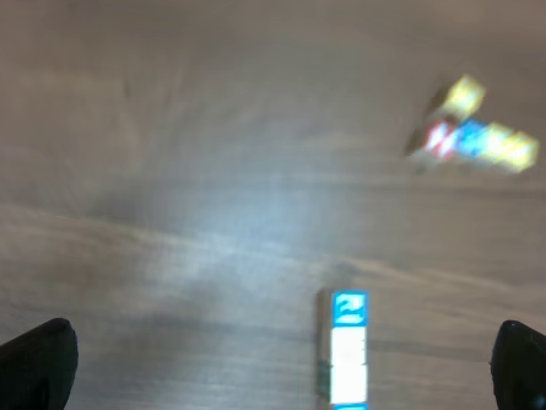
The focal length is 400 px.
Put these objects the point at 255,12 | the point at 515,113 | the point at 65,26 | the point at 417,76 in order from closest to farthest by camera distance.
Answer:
the point at 65,26 < the point at 255,12 < the point at 417,76 < the point at 515,113

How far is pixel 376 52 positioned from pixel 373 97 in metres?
0.052

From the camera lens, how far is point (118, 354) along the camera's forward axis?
1.035ft

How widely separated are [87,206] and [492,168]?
1.343 feet

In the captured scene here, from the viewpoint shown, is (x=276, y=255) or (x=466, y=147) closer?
(x=276, y=255)

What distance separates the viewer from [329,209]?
0.378 meters

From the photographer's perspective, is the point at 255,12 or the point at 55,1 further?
the point at 255,12

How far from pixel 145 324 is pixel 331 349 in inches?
6.03

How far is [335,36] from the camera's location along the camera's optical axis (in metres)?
0.407

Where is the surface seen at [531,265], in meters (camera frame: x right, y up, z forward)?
(0.283, -0.066, 0.429)

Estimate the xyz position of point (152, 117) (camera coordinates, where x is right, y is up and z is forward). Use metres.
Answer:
(-0.105, 0.077, 0.349)

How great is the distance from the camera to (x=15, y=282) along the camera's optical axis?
30.4 centimetres

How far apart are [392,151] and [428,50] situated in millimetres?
131

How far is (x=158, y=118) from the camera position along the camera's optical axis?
0.350 meters

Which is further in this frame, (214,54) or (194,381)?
(214,54)

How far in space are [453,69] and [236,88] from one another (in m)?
0.250

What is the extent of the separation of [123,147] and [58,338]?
27.7 centimetres

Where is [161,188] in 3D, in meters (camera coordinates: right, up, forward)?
(-0.095, 0.014, 0.342)

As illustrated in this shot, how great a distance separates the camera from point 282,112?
38.0 cm

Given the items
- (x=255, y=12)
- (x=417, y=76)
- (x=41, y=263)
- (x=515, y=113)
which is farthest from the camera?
(x=515, y=113)

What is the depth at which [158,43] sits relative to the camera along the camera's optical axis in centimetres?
36.0

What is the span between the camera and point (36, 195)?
0.316 metres

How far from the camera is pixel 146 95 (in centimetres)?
35.0
